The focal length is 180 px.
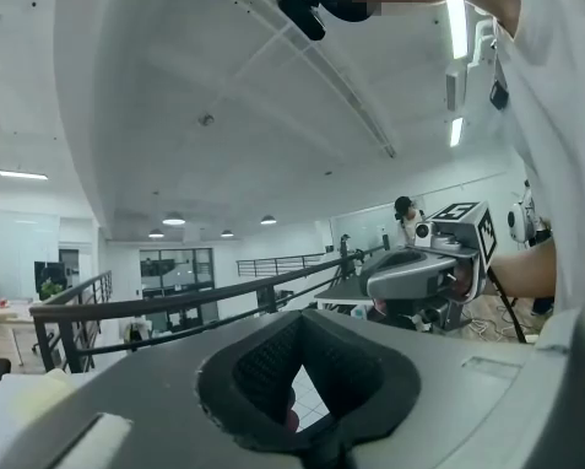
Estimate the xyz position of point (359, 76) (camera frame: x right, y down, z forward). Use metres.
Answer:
(0.915, -2.091, 1.892)

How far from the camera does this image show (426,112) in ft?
8.85

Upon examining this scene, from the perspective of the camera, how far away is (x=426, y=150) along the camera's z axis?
3.85 m

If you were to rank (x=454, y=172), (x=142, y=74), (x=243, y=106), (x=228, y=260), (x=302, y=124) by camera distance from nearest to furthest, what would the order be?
(x=142, y=74) → (x=243, y=106) → (x=302, y=124) → (x=454, y=172) → (x=228, y=260)

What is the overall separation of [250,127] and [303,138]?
3.533 feet

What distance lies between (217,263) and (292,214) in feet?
9.97

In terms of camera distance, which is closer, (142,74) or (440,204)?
(142,74)

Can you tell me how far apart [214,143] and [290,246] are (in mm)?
3752

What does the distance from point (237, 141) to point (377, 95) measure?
2.61 meters

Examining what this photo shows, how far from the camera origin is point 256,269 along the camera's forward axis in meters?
6.20

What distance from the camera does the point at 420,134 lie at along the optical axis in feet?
11.52

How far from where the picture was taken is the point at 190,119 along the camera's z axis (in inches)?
94.76

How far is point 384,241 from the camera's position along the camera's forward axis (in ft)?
15.56

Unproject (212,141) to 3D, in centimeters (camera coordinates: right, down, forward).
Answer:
(-149.1, -169.0, 303.0)

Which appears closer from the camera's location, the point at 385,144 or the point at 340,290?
the point at 340,290

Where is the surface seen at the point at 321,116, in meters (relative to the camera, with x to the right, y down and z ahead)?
(0.522, -2.071, 2.853)

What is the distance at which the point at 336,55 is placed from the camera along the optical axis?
1556 millimetres

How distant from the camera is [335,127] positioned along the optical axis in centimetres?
320.4

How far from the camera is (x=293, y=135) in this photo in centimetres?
325.9

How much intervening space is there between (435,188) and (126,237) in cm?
924.4

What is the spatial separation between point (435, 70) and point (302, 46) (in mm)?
2105

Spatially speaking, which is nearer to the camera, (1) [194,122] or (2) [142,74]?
(2) [142,74]

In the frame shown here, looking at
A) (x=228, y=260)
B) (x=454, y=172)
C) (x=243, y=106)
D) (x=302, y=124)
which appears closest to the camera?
(x=243, y=106)
